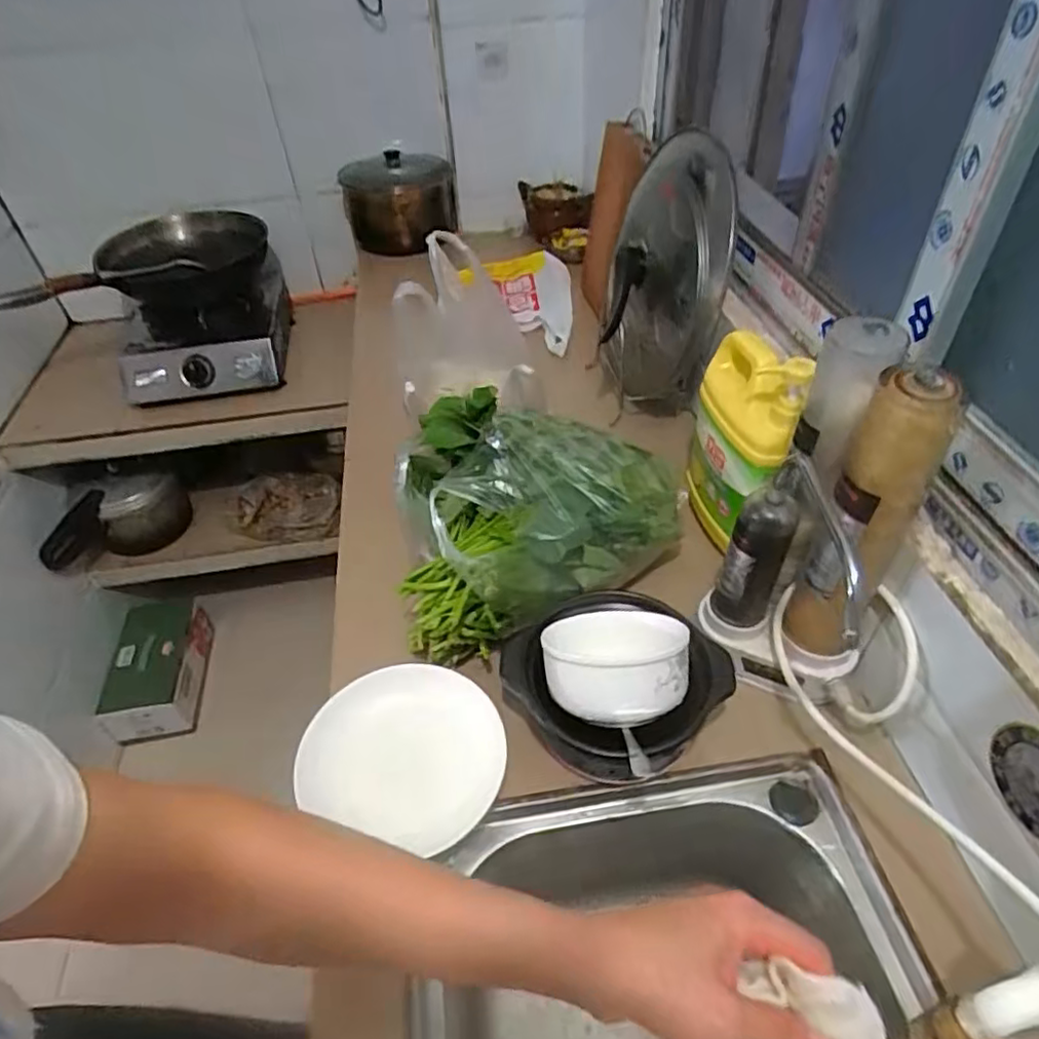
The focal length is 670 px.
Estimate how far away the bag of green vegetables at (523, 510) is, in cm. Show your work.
Endpoints: (399, 498), (680, 498)
Physical size ≈ 28.9 cm
Apparent size = 680 − 399 = 281 px
Depth = focal length × physical size ÷ apparent size = 670 × 28.9 ÷ 281 = 68.9 cm
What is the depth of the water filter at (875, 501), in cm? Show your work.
Endpoints: (900, 329), (750, 682)
Physical size ≈ 29.8 cm
Apparent size = √((900 − 750)² + (682 − 329)²) = 384 px
Depth = focal length × physical size ÷ apparent size = 670 × 29.8 ÷ 384 = 52.0 cm
